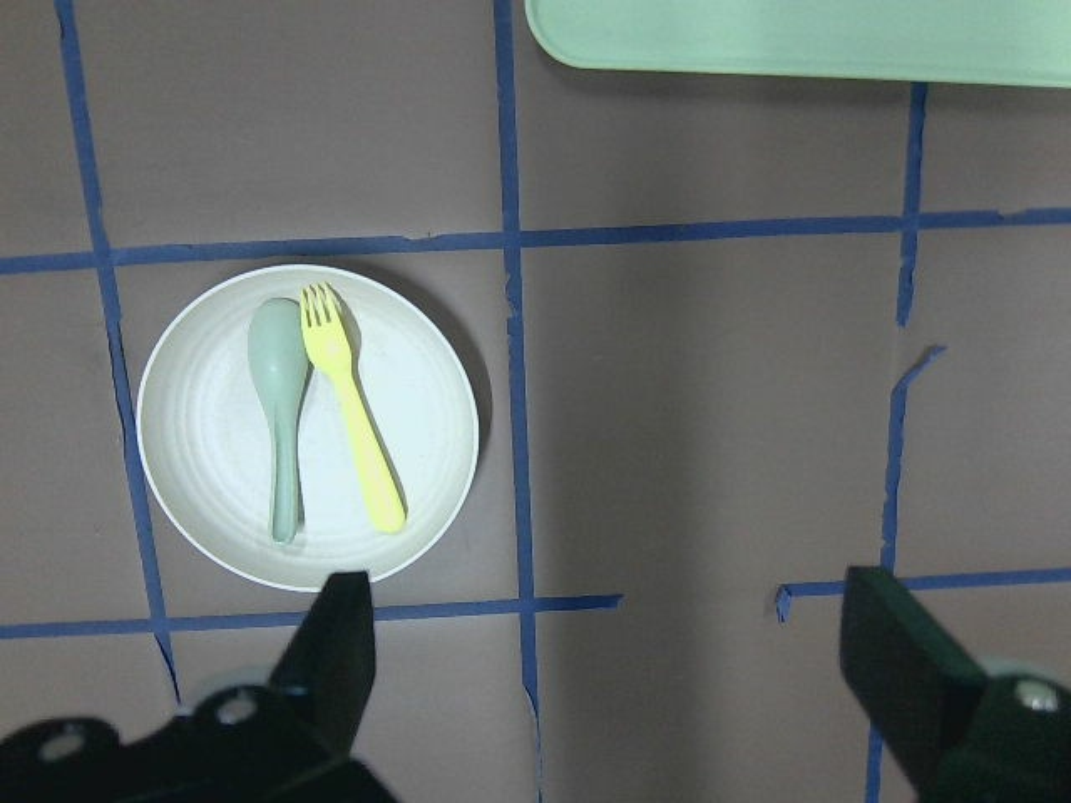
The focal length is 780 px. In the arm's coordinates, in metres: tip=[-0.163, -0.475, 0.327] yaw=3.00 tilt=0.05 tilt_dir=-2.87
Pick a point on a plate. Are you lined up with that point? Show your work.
Plate: pixel (203, 427)
Spot straight below the gripper: (557, 362)
Gap right in the picture ≈ -0.220 m
Gap up in the picture ≈ -0.036 m
Picture right, in the arm's axes = (cos(yaw), sin(yaw)) = (cos(3.00), sin(3.00)) = (-0.990, 0.141)
Picture up, in the arm's axes = (-sin(yaw), cos(yaw)) = (-0.141, -0.990)
Move = gap right × picture right + gap up × picture up = -0.220 × (-0.990, 0.141) + (-0.036) × (-0.141, -0.990) = (0.223, 0.005) m
New position = tip + move = (-0.163, -0.475) + (0.223, 0.005) = (0.060, -0.470) m
Distance to move = √(0.223² + 0.005²) = 0.223 m
Lined up (within 0.02 m)? 0.223 ≥ 0.02, so no
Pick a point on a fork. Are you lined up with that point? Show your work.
Fork: pixel (325, 338)
Spot straight below the gripper: (557, 362)
Gap right in the picture ≈ -0.136 m
Gap up in the picture ≈ 0.019 m
Picture right, in the arm's axes = (cos(yaw), sin(yaw)) = (cos(3.00), sin(3.00)) = (-0.990, 0.141)
Picture up, in the arm's axes = (-sin(yaw), cos(yaw)) = (-0.141, -0.990)
Move = gap right × picture right + gap up × picture up = -0.136 × (-0.990, 0.141) + 0.019 × (-0.141, -0.990) = (0.132, -0.038) m
New position = tip + move = (-0.163, -0.475) + (0.132, -0.038) = (-0.031, -0.513) m
Distance to move = √(0.132² + (-0.038)²) = 0.137 m
Lined up (within 0.02 m)? 0.137 ≥ 0.02, so no
